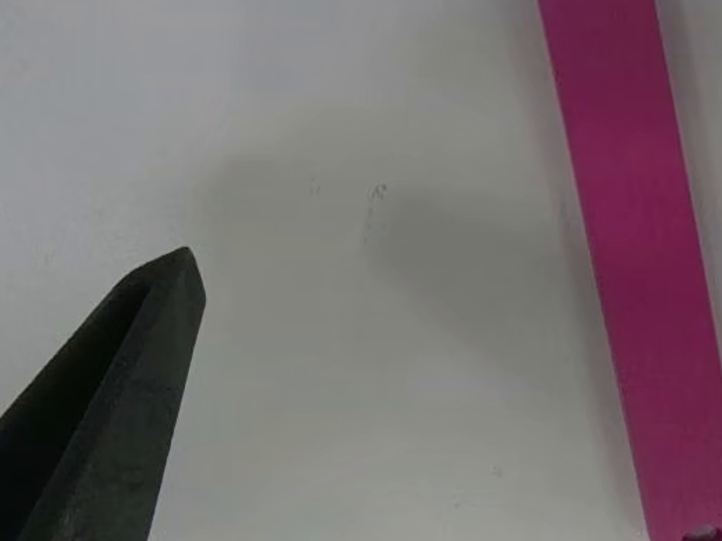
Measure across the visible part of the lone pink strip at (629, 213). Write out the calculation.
Actual size ≈ 1.8 cm
Endpoints: (585, 222), (692, 202)
Size in the image = √((692 − 585)² + (222 − 202)²) = 109 px
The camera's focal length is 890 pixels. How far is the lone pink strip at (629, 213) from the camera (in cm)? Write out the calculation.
Distance = focal length × actual size ÷ size in the image = 890 × 1.8 ÷ 109 = 14.7 cm
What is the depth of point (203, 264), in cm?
15.7
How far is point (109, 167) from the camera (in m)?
0.153
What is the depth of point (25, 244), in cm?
15.6
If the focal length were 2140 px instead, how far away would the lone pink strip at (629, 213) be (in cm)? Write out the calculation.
Distance = focal length × actual size ÷ size in the image = 2140 × 1.8 ÷ 109 = 35.3 cm
